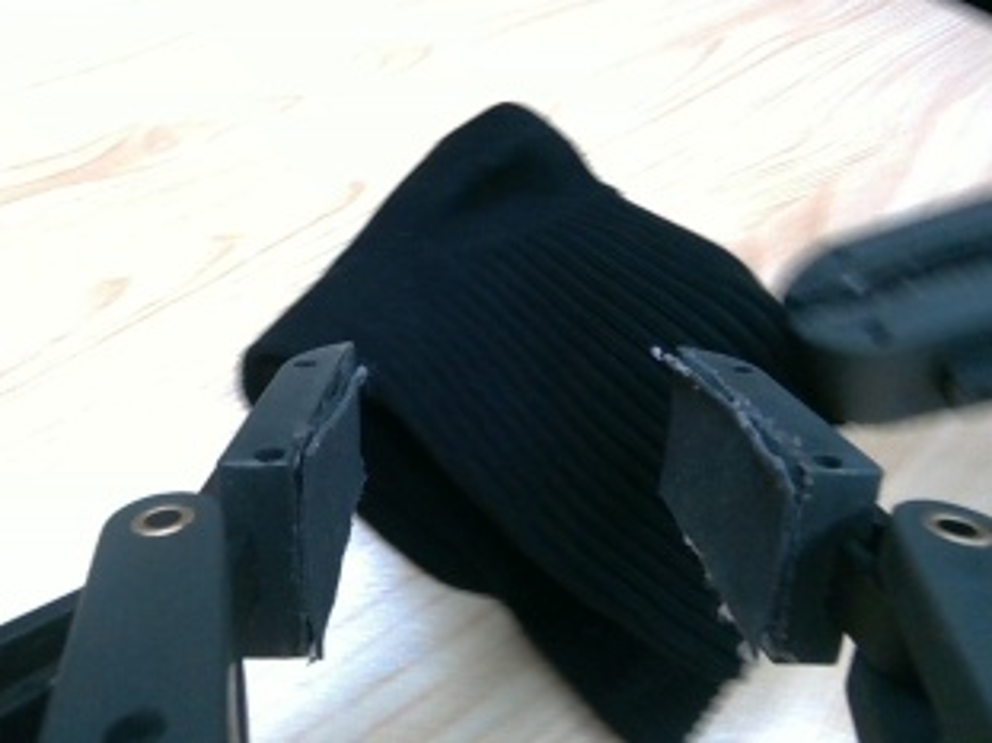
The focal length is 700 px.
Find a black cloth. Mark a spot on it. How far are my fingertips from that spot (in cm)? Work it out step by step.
Where the fingertips would meet: pixel (506, 406), depth ~ 11.4 cm
Black cloth: pixel (508, 288), depth ~ 16.7 cm
Ahead = object depth - fingertip depth = 16.7 - 11.4 = 5.3 cm
Right of the fingertips ~ 0.5 cm
Down from the fingertips ~ -2.5 cm
Straight-line distance = sqrt(ahead**2 + right**2 + down**2) = sqrt(5.3**2 + 0.5**2 + (-2.5)**2) = 5.9 cm
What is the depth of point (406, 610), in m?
0.156
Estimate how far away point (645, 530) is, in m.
0.127
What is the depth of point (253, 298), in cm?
20.7
